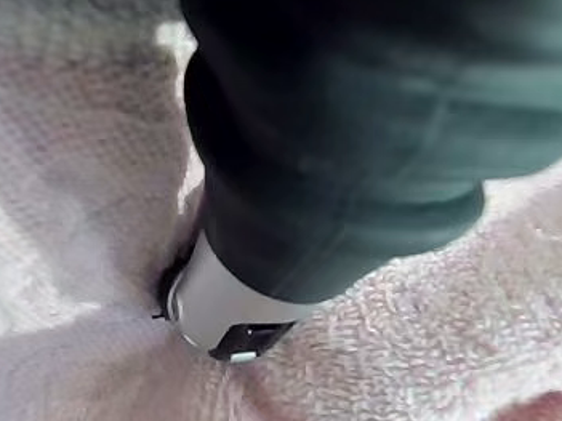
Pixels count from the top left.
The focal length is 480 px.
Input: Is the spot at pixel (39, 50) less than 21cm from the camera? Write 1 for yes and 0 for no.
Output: 1
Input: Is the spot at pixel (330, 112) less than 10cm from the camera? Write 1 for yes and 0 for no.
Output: 1
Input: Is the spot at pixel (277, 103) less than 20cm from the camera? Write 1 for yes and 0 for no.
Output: 1
